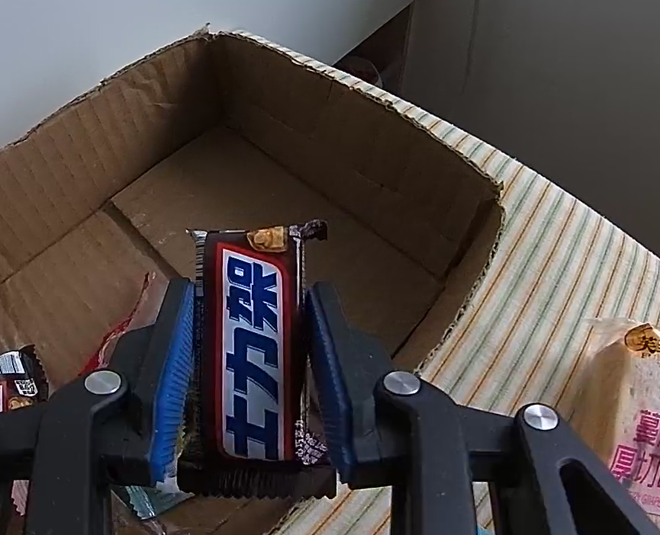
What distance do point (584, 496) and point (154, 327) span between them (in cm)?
9.0

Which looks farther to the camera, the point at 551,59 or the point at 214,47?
the point at 551,59

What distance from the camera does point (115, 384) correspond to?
0.076 meters

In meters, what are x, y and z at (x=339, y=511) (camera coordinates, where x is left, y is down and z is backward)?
(-0.007, 0.095, -0.164)

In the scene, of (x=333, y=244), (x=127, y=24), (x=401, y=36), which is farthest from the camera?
(x=401, y=36)

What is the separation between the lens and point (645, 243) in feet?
2.029

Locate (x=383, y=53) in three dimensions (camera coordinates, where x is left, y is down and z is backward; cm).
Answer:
(-9.1, -32.1, -66.5)

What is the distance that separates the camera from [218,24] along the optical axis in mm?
302

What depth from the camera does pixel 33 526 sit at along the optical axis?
0.152ft

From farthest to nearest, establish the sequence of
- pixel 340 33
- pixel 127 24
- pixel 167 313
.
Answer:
pixel 340 33 > pixel 127 24 > pixel 167 313

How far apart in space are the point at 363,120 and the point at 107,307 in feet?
0.450

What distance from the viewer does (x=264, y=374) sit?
0.105 m

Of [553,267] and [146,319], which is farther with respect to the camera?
[553,267]

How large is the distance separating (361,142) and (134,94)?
108 mm

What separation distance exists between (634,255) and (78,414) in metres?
0.264

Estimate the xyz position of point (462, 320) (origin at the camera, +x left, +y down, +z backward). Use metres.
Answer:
(-0.060, 0.025, -0.205)

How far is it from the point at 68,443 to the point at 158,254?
154 millimetres

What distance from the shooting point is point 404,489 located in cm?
6.7

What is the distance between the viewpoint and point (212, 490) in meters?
0.098

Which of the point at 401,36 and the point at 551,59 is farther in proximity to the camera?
the point at 401,36

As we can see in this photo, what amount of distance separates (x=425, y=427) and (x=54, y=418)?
61mm

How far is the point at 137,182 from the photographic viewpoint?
0.221 m

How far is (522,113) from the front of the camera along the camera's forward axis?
2.029 feet
